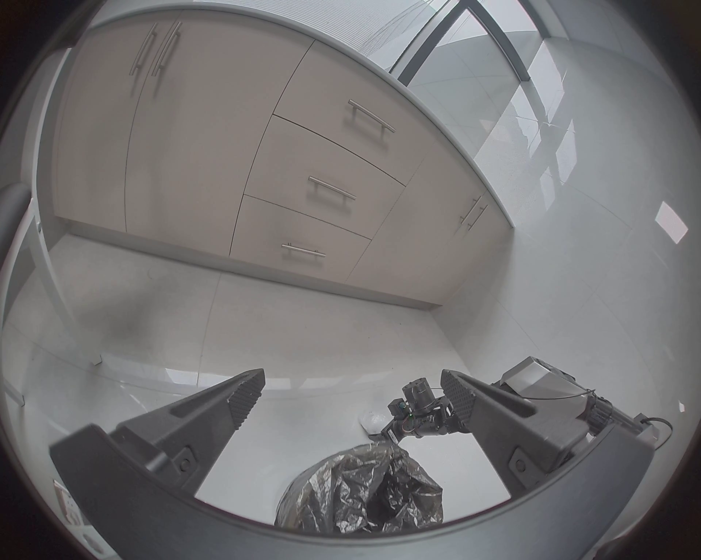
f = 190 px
Distance of the surface at (332, 443) from the lens, in cm?
Answer:
About 39.1 centimeters
The surface at (205, 289) vs the surface at (465, 336): is the first one nearer the camera? (yes/no)
Answer:
Yes
Please determine how far apart the surface at (205, 289) and the surface at (411, 191) are. (Unit: cm)
Answer:
About 78.0 centimeters
Is the surface at (411, 191) less than 90 centimeters out from the lens? (yes/no)
Answer:
Yes
Give me the direct distance from the surface at (421, 318) to the surface at (465, 336). (Unit: cm)
Answer:
About 30.3 centimeters
What distance separates the surface at (421, 318) from the camera, in cm?
Answer:
About 115.5 centimeters
Can you tell how much farther the camera is from the surface at (358, 189) than from the surface at (318, 417), in cm?
Answer:
About 10.7 centimeters
